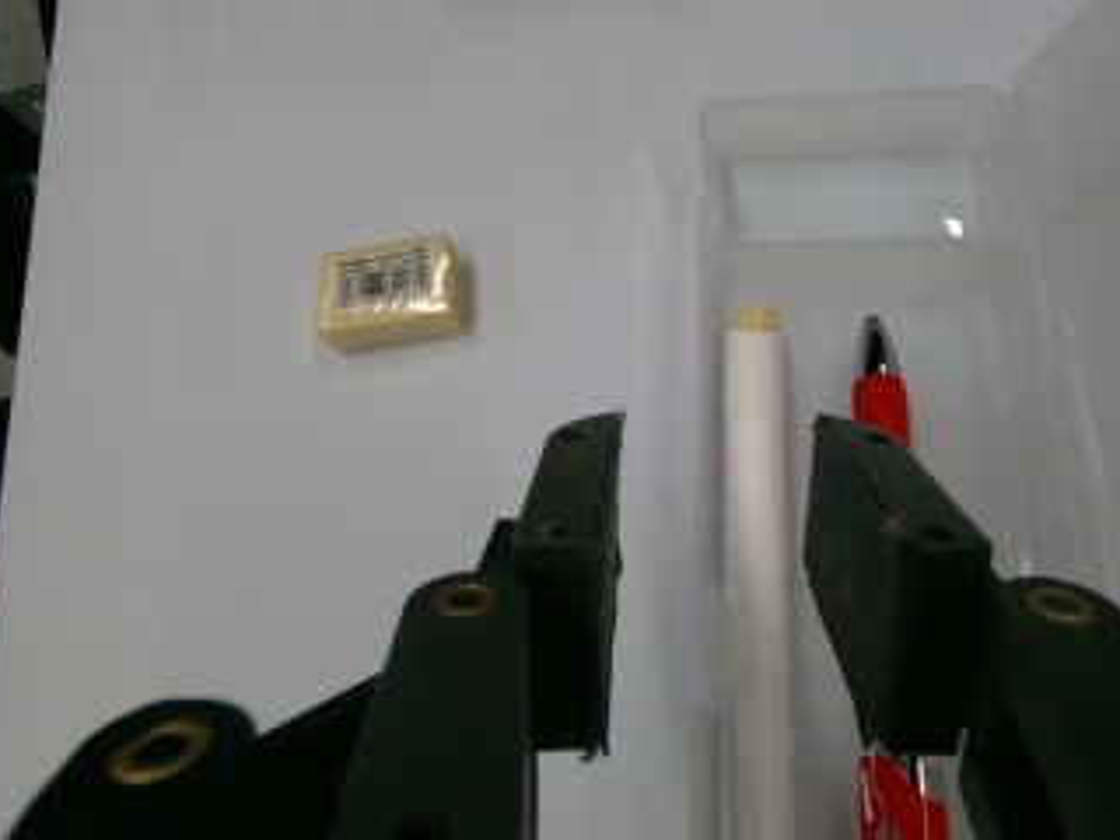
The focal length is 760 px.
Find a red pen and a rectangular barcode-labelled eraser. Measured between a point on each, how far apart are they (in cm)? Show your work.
Red pen: pixel (901, 778), depth ~ 13.3 cm
Rectangular barcode-labelled eraser: pixel (390, 302), depth ~ 18.0 cm
Offset across the image ~ 13.8 cm
Depth offset = 18.0 - 13.3 = 4.7 cm
Straight-line distance = sqrt(offset across the image**2 + depth offset**2) = sqrt(13.8**2 + 4.7**2) = 14.6 cm
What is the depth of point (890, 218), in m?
0.19
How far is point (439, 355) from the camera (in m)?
0.19
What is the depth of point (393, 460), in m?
0.18
